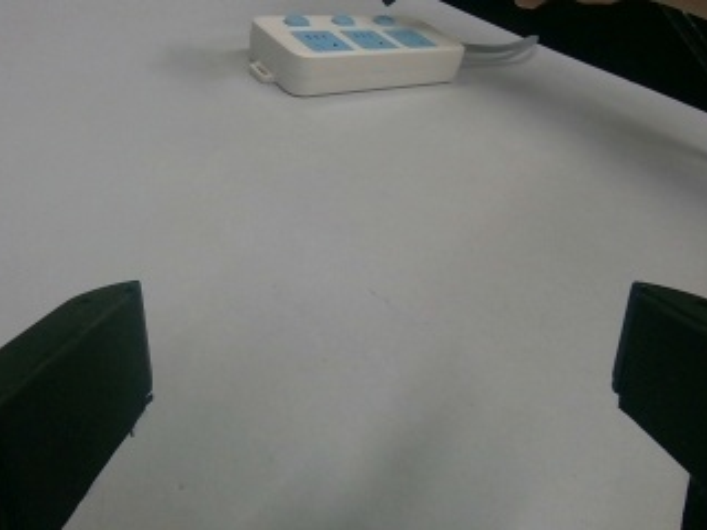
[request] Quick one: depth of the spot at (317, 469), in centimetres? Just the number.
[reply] 14.9
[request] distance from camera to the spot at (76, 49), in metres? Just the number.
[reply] 0.300
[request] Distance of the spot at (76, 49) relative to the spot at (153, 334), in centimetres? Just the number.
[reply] 23.5
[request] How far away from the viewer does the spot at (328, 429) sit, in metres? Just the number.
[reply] 0.159
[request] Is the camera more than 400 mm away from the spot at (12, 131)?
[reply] no
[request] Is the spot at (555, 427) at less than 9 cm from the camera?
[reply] no
